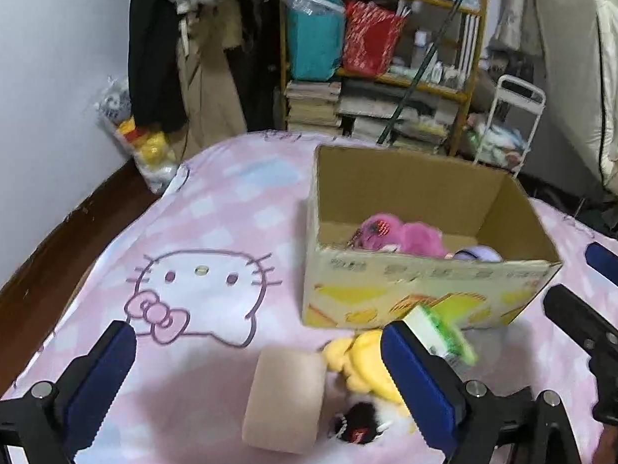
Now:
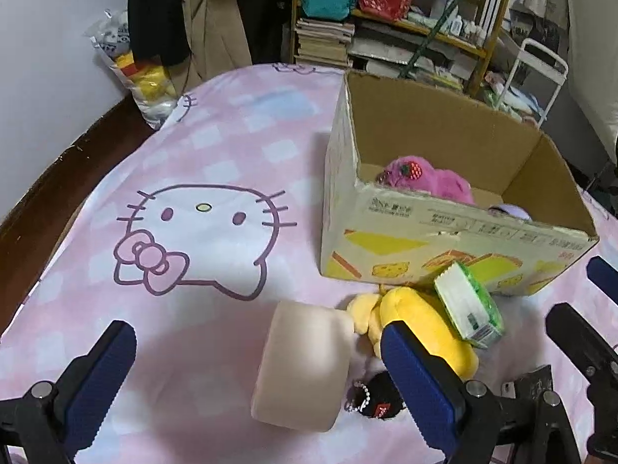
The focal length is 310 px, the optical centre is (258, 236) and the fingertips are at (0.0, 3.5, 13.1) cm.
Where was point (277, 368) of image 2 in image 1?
[263, 399]
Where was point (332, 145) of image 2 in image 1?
[309, 211]
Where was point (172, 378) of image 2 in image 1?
[175, 413]
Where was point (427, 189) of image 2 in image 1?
[396, 242]
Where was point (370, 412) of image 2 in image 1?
[347, 437]
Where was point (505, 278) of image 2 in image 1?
[473, 313]
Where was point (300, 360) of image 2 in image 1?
[282, 392]
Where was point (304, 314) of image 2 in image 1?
[285, 355]
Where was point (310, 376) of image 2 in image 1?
[291, 405]
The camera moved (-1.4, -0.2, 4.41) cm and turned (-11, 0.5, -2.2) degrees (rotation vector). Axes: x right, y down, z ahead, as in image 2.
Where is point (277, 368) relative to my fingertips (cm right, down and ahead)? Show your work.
Same point in image 1: (263, 399)
Lens distortion: too large to triangulate
Estimated depth ≈ 16.4 cm
Right of the camera ≈ 1.1 cm
Down from the camera ≈ 7.5 cm
From the fingertips = (right, down, depth) - fingertips = (1.1, 7.5, 16.4) - (0.0, 3.5, 13.1) = (1.1, 4.0, 3.3) cm
If I closed now, would that point be between the fingertips? no
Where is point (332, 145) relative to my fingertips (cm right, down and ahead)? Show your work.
Same point in image 1: (309, 211)
Lens distortion: too large to triangulate
Estimated depth ≈ 26.0 cm
Right of the camera ≈ 6.5 cm
Down from the camera ≈ -8.0 cm
From the fingertips = (right, down, depth) - fingertips = (6.5, -8.0, 26.0) - (0.0, 3.5, 13.1) = (6.5, -11.5, 12.9) cm
If I closed now, would that point be between the fingertips? no
